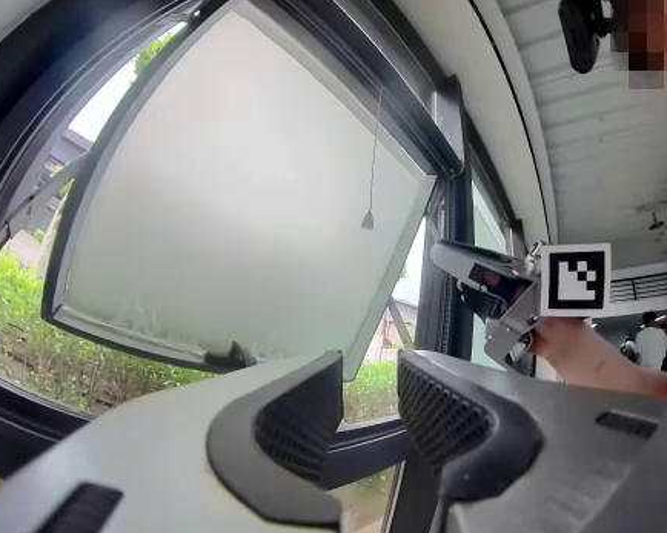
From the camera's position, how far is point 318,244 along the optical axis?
0.612m

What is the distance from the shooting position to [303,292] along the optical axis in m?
0.622

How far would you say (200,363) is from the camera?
18.80 inches

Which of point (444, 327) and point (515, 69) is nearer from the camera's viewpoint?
point (444, 327)

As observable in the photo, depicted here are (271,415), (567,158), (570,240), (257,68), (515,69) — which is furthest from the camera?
(570,240)

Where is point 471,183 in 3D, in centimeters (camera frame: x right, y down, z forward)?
(49.0, -29.5, 70.3)

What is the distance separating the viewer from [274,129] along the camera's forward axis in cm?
47.3

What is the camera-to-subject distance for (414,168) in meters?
0.725

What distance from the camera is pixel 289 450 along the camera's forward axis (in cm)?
7.8

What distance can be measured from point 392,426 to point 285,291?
1.280 ft

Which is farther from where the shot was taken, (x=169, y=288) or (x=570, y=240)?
(x=570, y=240)

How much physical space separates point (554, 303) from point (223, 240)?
55.3 centimetres

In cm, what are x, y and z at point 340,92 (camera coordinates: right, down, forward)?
(0.5, -45.8, 51.6)

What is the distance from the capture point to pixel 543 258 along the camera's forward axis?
155mm

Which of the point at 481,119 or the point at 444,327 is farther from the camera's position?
the point at 481,119

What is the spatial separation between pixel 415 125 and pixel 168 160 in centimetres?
62.2

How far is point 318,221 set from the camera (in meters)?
0.595

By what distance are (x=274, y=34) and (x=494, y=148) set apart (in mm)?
1598

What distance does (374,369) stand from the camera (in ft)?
2.340

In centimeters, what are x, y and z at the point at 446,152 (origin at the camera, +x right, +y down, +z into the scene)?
(36.4, -37.2, 64.2)

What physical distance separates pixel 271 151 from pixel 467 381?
1.790 feet

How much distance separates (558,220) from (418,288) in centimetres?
295.7

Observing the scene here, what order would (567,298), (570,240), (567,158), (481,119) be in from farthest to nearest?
(570,240) > (567,158) > (481,119) > (567,298)
